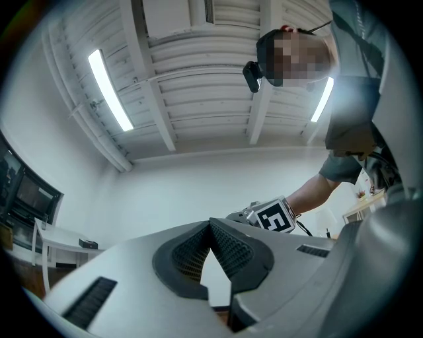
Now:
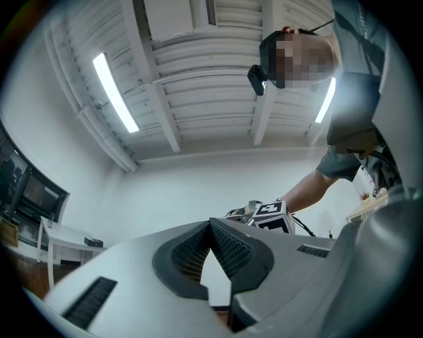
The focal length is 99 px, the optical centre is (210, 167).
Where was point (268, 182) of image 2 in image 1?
[264, 181]
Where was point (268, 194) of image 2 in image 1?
[265, 193]
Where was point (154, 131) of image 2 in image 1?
[149, 130]
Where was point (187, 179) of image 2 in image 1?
[182, 179]
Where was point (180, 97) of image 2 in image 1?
[176, 95]
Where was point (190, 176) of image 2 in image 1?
[185, 176]
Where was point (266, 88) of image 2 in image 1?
[262, 85]
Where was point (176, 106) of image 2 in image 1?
[171, 104]
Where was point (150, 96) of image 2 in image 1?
[145, 93]
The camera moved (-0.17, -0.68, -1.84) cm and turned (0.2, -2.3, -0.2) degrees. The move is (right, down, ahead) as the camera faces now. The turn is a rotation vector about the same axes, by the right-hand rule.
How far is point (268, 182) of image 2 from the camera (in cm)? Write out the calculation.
Same point in image 1: (264, 181)
Lens distortion: too large to triangulate
Depth by eye ~ 157.4 cm
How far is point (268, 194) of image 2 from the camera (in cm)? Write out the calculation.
Same point in image 1: (265, 193)
Lens distortion: too large to triangulate
Depth by eye ~ 145.1 cm
